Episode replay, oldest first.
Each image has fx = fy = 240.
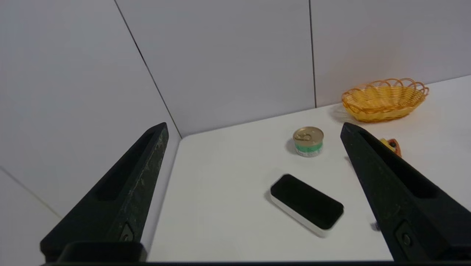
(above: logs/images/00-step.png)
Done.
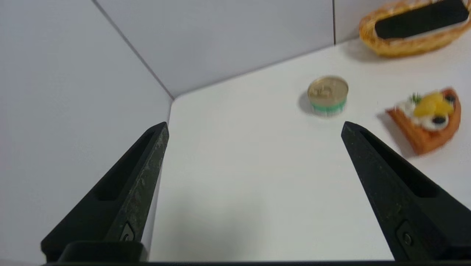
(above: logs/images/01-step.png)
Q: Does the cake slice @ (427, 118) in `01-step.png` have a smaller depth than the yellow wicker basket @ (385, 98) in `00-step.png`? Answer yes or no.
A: yes
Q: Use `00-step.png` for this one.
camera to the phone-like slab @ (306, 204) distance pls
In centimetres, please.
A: roughly 39.3 centimetres
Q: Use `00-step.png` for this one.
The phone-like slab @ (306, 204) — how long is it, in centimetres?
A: roughly 12.2 centimetres
